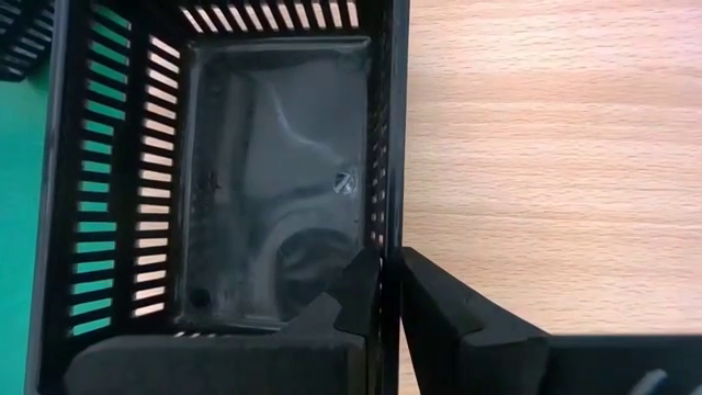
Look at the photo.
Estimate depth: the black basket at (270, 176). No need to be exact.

0.17 metres

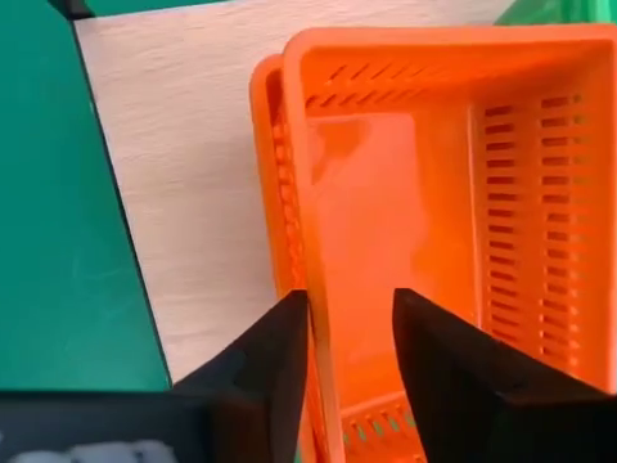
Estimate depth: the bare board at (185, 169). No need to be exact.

0.21 metres

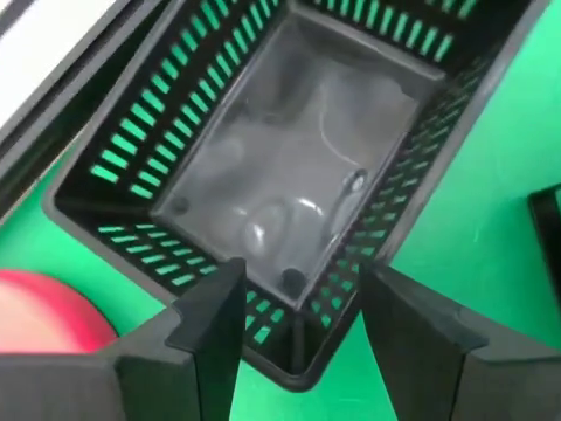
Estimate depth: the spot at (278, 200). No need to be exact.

0.17 metres

